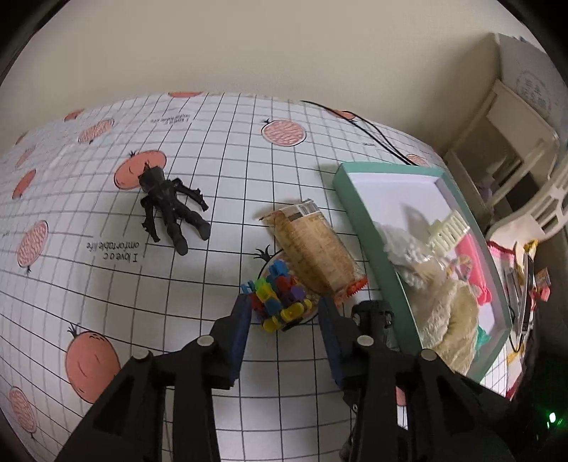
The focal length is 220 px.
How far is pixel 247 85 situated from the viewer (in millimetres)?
333

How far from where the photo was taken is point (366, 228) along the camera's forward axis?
0.198m

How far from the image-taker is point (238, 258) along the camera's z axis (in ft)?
0.589

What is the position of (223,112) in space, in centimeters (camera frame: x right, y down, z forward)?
(-9.1, -20.2, 28.0)

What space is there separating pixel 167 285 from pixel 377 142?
14.70 inches

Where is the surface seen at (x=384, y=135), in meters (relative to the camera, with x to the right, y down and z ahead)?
(0.192, -0.207, 0.345)

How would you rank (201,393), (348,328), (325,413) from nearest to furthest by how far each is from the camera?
(201,393) < (348,328) < (325,413)

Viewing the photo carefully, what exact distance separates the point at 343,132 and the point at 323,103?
123 millimetres

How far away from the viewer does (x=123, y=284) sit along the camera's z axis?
0.477 ft

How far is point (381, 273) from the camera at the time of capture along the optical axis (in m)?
0.185

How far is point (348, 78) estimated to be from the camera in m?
0.318

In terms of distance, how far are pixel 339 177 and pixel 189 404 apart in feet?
0.757

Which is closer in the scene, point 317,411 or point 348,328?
point 348,328

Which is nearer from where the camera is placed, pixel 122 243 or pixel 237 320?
pixel 237 320

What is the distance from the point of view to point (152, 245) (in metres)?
0.167

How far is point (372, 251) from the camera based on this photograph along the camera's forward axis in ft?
0.643

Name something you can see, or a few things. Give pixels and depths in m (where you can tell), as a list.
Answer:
- black cable (386,147)
- multicoloured block toy (275,296): 0.142 m
- brown snack packet (312,245): 0.171 m

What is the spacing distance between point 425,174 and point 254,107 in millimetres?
293
